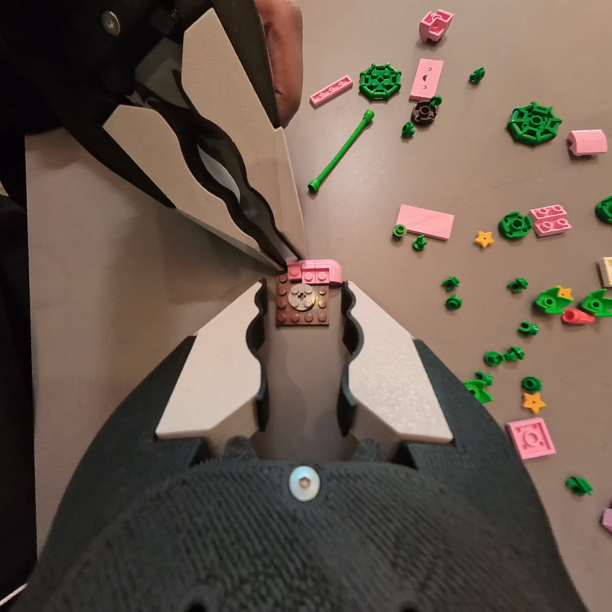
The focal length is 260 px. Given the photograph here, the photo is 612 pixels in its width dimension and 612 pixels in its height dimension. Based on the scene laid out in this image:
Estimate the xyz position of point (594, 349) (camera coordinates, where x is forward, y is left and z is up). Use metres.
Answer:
(0.136, -0.153, -0.023)

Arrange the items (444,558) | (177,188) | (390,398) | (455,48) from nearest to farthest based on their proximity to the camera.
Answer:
1. (444,558)
2. (390,398)
3. (177,188)
4. (455,48)

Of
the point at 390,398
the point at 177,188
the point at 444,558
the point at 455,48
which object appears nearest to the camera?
the point at 444,558

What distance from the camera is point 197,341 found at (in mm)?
90

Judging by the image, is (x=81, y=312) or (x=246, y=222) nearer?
(x=246, y=222)

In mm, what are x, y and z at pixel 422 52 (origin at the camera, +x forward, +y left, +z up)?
(186, -84, 184)

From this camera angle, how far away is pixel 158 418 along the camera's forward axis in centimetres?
6.5

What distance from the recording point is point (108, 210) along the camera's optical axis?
0.18m

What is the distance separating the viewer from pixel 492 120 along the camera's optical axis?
17.0 centimetres

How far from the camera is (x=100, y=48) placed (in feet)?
0.31

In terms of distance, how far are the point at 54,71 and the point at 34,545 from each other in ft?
0.79

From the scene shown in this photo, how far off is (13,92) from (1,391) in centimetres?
20.9

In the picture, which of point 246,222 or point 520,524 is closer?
point 520,524

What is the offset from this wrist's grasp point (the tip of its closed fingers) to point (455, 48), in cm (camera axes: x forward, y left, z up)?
(3.1, -10.7, 16.9)

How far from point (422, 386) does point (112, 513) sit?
7.7 cm

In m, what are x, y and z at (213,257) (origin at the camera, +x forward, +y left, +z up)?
(0.169, 0.061, 0.032)

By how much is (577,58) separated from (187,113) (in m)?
0.26

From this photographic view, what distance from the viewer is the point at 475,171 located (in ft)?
0.54

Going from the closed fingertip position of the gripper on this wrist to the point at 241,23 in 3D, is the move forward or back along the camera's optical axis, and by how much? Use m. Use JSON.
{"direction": "back", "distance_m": 0.060}

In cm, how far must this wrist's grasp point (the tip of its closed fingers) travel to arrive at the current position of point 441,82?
17.2

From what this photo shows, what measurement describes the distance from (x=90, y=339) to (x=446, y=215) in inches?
9.34

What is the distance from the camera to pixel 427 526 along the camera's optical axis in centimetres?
4.5

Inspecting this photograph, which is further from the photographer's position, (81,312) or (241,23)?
(81,312)

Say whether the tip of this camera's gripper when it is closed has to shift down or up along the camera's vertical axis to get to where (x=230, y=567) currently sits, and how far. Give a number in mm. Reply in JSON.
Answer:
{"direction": "down", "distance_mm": 55}

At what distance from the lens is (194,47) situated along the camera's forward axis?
9.6cm

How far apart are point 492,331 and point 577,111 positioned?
157 millimetres

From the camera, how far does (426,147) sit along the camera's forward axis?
0.559 feet
